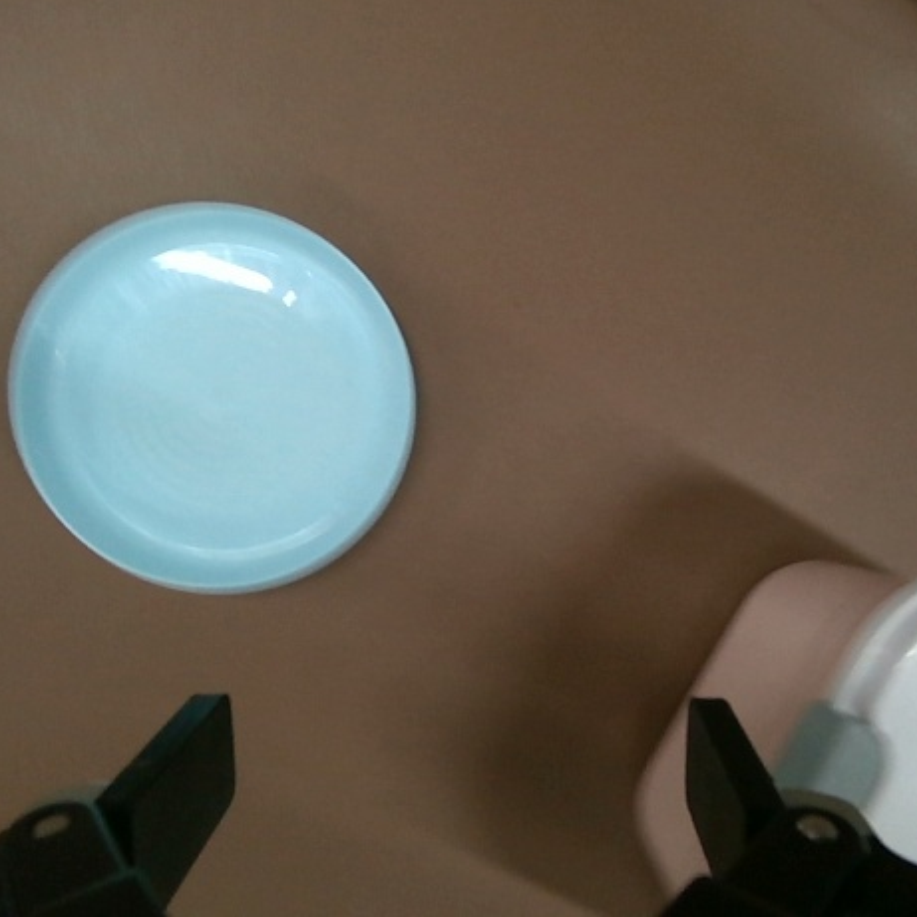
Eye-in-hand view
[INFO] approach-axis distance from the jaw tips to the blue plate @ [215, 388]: 226 mm.
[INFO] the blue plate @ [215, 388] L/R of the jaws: Left.
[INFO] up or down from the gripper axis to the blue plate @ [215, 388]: Up.
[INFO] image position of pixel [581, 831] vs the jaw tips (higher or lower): Lower.
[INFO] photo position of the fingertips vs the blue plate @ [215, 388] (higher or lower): Lower.
